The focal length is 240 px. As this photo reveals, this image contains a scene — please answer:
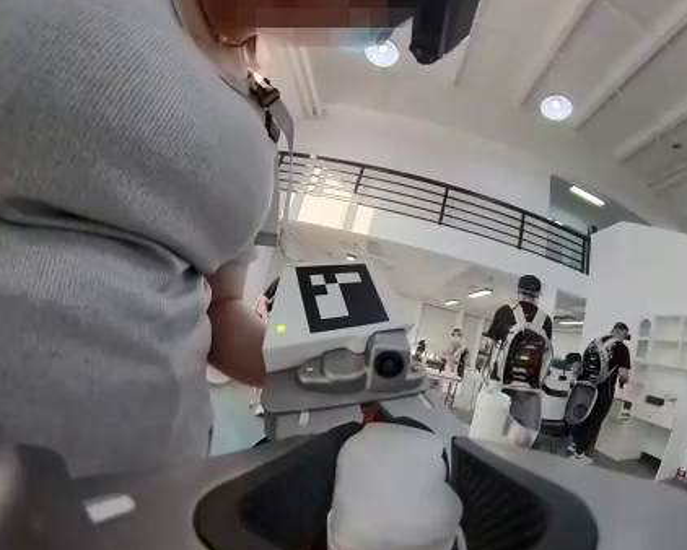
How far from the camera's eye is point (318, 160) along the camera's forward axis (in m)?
4.368

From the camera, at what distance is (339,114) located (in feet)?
14.943

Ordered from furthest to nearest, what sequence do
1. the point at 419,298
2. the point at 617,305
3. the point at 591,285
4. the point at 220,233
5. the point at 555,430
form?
1. the point at 419,298
2. the point at 591,285
3. the point at 617,305
4. the point at 555,430
5. the point at 220,233

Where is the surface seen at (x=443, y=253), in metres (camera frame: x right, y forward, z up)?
(1.524, 3.595, 0.373)

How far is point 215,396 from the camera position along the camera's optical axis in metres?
2.367

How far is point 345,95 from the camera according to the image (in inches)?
180.68

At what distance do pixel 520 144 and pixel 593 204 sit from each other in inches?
99.07

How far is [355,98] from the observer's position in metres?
4.550

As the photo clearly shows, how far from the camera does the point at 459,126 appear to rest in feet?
13.624

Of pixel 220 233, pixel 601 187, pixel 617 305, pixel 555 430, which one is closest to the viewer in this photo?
pixel 220 233

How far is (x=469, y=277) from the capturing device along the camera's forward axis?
4316mm

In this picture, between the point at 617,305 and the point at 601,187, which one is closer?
the point at 617,305

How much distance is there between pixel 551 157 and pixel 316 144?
15.260 feet

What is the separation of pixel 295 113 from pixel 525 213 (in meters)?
4.813

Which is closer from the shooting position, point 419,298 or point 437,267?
point 437,267

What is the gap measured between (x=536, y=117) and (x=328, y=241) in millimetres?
5170

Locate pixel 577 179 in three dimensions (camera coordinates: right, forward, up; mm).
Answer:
(4656, 3631, 2248)

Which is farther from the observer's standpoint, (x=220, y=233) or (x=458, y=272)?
(x=458, y=272)

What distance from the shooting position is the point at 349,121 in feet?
14.740

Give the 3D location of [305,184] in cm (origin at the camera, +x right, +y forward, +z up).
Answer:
(-67.0, 423.2, 153.6)

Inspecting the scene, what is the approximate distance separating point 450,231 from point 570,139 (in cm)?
394.9

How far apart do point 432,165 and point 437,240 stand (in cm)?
148.3

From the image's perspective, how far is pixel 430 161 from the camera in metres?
4.089
